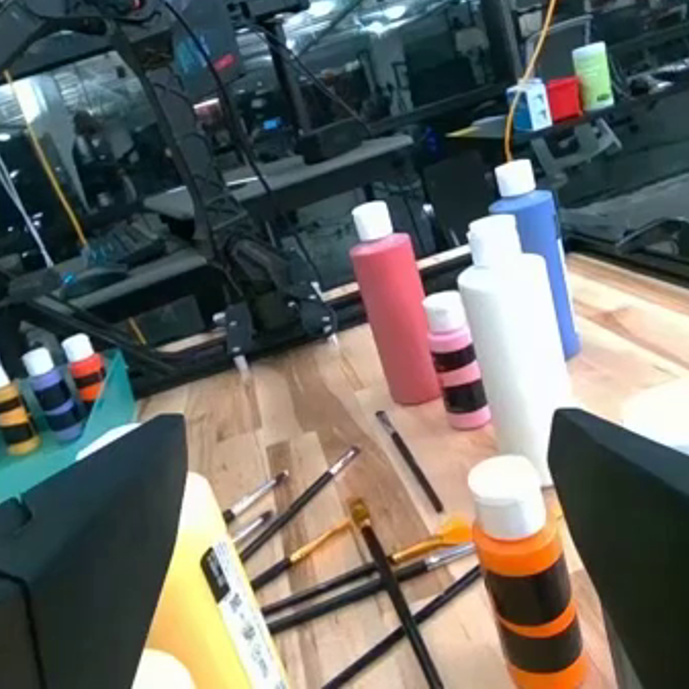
What's the range from the camera to the orange-and-black striped bottle at (516,528)?
~247 mm.
You're trying to reach the orange-and-black striped bottle at (516,528). Move left or right?
Right.
Distance the end effector must still advance to come level with the pink bottle at (383,262)?
~400 mm.
